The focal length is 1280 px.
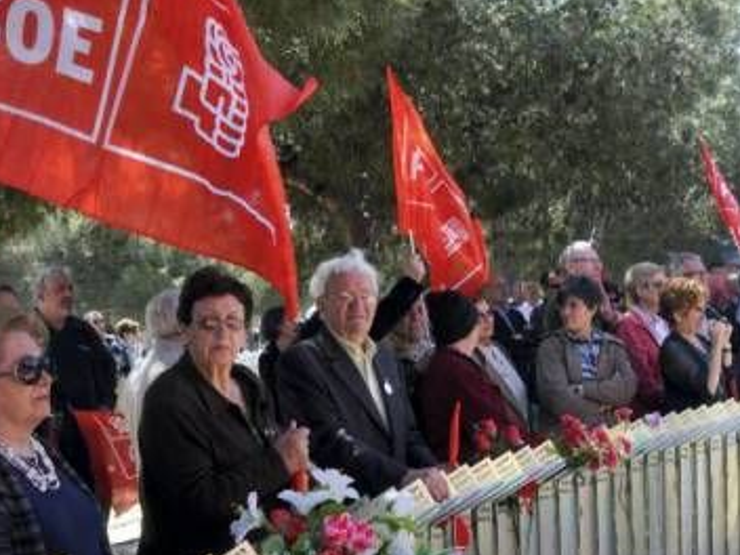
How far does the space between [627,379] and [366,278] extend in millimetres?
2286

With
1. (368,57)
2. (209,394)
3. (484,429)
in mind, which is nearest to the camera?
(209,394)

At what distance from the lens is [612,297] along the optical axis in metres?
10.9

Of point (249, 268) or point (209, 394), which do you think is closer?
point (249, 268)

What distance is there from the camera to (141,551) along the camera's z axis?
4.19 metres

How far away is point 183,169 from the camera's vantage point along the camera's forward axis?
331 cm

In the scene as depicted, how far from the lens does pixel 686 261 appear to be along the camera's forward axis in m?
9.52

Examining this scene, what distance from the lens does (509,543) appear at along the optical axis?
5131 millimetres

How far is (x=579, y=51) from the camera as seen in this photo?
18785mm

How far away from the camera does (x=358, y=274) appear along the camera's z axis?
5069 mm

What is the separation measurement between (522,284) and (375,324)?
11.4m

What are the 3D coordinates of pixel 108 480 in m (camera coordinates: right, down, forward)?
(-1.39, 1.08, 6.92)

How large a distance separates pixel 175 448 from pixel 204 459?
0.09 m

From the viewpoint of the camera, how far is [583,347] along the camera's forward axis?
265 inches

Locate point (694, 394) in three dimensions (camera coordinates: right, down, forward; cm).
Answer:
(186, 67, 721)

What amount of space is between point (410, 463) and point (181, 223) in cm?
217

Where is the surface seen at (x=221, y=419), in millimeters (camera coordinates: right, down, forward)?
(-461, 444, 4032)

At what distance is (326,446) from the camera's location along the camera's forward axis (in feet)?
15.8

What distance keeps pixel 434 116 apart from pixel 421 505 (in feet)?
47.5

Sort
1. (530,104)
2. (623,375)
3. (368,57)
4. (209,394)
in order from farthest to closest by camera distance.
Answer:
1. (530,104)
2. (368,57)
3. (623,375)
4. (209,394)

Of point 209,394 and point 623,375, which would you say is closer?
point 209,394

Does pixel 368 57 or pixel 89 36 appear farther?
pixel 368 57

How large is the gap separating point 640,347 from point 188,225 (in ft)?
15.3
